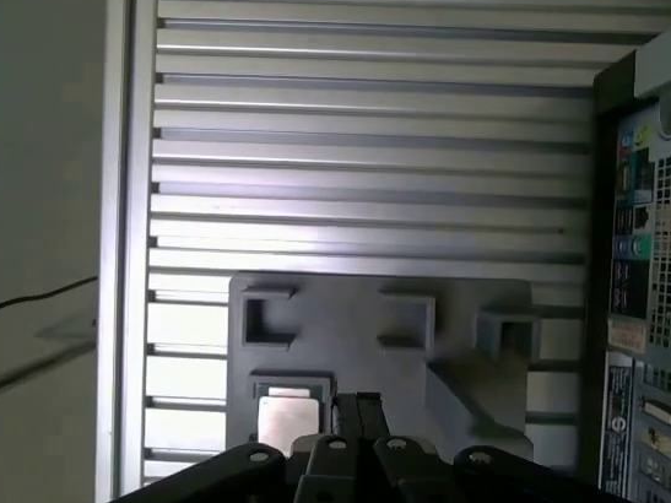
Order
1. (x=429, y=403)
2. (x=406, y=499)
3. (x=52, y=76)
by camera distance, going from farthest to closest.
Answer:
(x=52, y=76) → (x=429, y=403) → (x=406, y=499)

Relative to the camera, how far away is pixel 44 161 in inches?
46.63

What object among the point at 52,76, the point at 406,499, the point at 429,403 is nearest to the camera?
the point at 406,499

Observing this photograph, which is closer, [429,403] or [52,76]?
[429,403]

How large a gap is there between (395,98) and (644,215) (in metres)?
0.179

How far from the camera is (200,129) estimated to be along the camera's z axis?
352mm

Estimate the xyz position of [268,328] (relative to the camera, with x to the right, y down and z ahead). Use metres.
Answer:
(-0.049, 0.055, 0.346)

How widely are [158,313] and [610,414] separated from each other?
0.329m

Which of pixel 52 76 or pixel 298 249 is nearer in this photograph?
pixel 298 249

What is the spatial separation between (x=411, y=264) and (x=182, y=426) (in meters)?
0.208

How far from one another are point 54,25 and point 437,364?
1305 mm

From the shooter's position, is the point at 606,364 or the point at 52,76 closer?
the point at 606,364

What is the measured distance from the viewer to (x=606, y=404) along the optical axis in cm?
33.8

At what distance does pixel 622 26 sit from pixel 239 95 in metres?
0.278

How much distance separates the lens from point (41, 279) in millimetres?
1177

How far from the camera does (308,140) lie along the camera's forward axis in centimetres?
35.3

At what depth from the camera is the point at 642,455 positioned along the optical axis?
325mm

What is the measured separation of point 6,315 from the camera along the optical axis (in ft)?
3.847

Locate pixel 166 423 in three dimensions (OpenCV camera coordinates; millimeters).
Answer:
(-126, 129, 353)

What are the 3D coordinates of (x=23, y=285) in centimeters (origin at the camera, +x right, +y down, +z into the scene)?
(-78.0, 8.4, 117.6)

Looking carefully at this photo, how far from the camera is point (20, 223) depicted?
3.872 ft

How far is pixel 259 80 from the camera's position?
352 mm

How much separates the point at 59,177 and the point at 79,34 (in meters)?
0.355
